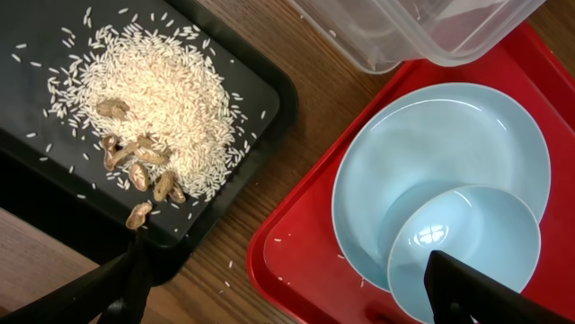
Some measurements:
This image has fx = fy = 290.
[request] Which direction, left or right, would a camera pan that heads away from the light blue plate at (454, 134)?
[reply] left
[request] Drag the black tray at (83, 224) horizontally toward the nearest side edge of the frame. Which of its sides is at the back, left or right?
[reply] right
